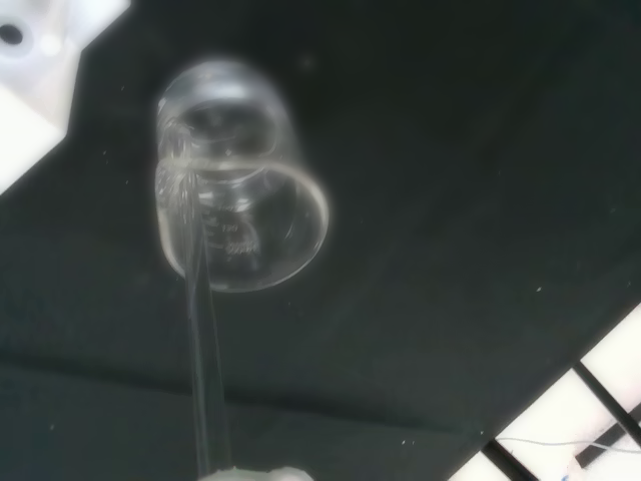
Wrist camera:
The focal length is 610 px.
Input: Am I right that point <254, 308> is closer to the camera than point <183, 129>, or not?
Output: no
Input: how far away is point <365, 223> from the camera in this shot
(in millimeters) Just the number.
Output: 384
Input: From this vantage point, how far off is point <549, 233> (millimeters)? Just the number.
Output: 429
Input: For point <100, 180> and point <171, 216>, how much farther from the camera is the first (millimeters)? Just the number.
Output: 81
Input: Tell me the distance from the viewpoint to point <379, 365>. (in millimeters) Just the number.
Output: 477
